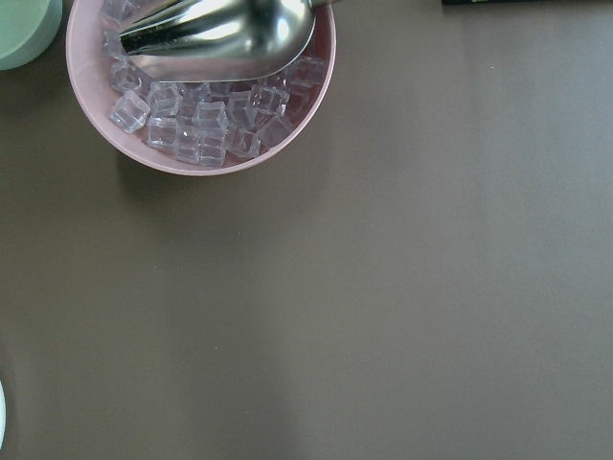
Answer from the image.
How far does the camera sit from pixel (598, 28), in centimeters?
about 41.2 centimetres

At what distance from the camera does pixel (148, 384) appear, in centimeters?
about 40.4 centimetres

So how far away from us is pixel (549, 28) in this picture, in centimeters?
about 41.3 centimetres

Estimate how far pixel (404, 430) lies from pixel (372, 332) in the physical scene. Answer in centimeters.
about 9.2 centimetres

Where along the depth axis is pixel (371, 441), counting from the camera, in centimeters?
about 39.9 centimetres

